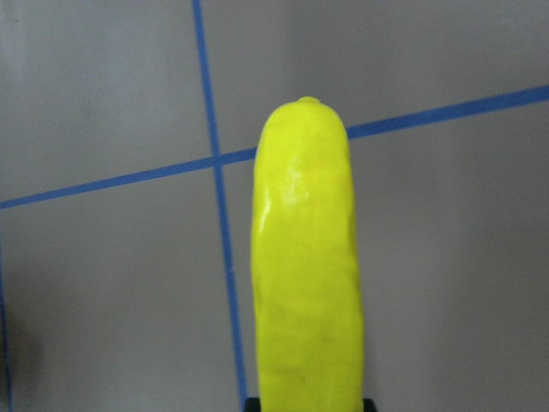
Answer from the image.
Say how much deeper the spot at (232,389) sits than the spot at (315,381). [millimeters] Leave out the unit.
Answer: 253
For my depth test, please say which of the spot at (426,182) and the spot at (318,386) is the farther object.
Answer: spot at (426,182)
If you stretched a string from the spot at (315,381) straight to the spot at (190,381), how long would it be (millimeters)? Leave out the unit.
Answer: 315
Compute the depth of the spot at (190,381) in camera coordinates. [millimeters] Leave out the unit.
Answer: 381
the depth at the spot at (174,264) (millimeters)? Leave out the unit.
Answer: 391
Would the spot at (502,60) be more than 150 millimetres from the camera in this shot? Answer yes or no.
Answer: Yes
Next, the distance between the spot at (232,389) and the spot at (502,60). [millimeters] Leave out the unit.
Answer: 340
